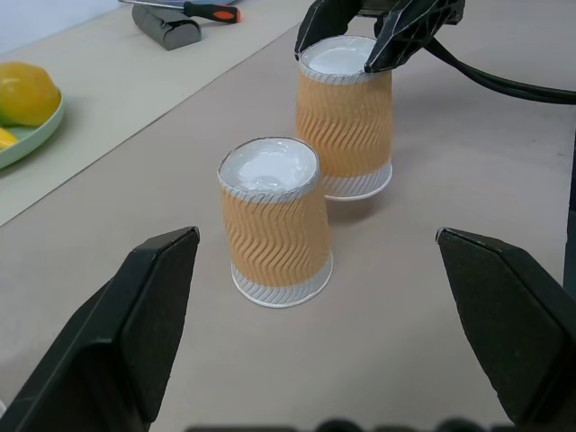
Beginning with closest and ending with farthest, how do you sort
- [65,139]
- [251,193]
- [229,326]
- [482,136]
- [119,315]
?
[119,315] → [251,193] → [229,326] → [482,136] → [65,139]

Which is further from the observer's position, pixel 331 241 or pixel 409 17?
pixel 331 241

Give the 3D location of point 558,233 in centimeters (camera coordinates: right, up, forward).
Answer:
(18.9, -1.1, 24.2)

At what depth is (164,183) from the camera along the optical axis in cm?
31.8

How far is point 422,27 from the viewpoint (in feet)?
0.609

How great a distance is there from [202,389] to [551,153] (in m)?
0.331

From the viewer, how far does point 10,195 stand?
1.059ft

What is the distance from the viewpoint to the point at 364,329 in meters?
0.208

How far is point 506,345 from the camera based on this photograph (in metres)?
0.073

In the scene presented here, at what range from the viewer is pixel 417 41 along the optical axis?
0.189 metres

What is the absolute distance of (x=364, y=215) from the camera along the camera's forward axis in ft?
0.887

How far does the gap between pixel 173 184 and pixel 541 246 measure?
0.950 feet

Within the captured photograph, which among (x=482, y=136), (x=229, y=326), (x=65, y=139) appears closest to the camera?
(x=229, y=326)

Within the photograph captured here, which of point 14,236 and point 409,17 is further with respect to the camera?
point 14,236

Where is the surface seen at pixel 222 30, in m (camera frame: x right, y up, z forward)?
(-0.106, 0.308, 0.574)

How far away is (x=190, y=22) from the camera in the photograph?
532mm

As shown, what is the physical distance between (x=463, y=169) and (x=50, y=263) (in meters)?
0.336

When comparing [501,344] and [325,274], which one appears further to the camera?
[325,274]

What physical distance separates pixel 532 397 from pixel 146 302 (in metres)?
0.075

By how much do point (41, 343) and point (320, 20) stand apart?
0.268 m

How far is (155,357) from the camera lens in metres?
0.071

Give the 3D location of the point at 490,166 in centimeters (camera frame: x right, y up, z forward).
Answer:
(17.2, 4.4, 29.5)

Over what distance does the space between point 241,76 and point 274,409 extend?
39.5cm
